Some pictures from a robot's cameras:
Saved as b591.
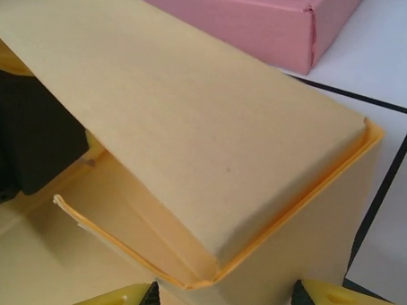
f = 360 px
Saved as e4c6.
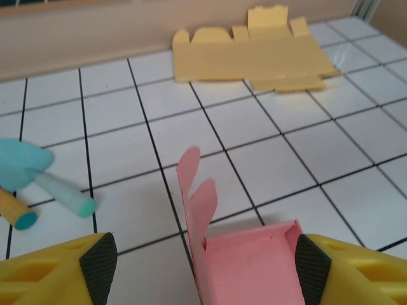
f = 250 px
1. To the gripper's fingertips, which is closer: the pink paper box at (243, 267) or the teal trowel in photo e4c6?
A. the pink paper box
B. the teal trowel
A
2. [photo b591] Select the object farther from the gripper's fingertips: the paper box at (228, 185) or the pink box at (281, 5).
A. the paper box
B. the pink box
B
